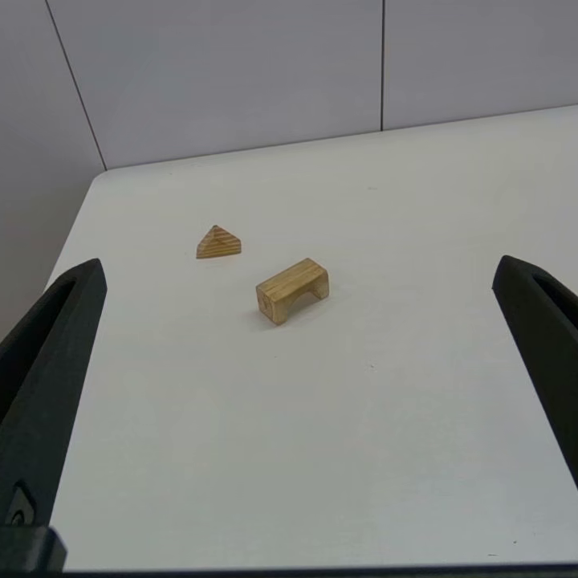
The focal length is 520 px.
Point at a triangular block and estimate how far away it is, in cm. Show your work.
Pixel: (217, 242)
Endpoints: (199, 243), (238, 239)
Apparent size = sqrt((238 - 199)**2 + (243 - 239)**2) = 39 px
Actual size ~ 4.2 cm
Depth = focal length * actual size / apparent size = 520 * 4.2 / 39 = 56.0 cm
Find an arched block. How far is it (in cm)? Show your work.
Pixel: (291, 290)
Endpoints: (259, 310), (326, 270)
Apparent size = sqrt((326 - 259)**2 + (310 - 270)**2) = 78 px
Actual size ~ 6.9 cm
Depth = focal length * actual size / apparent size = 520 * 6.9 / 78 = 46.0 cm
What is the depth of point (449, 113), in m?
0.717
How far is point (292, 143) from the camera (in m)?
0.727
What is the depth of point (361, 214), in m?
0.573
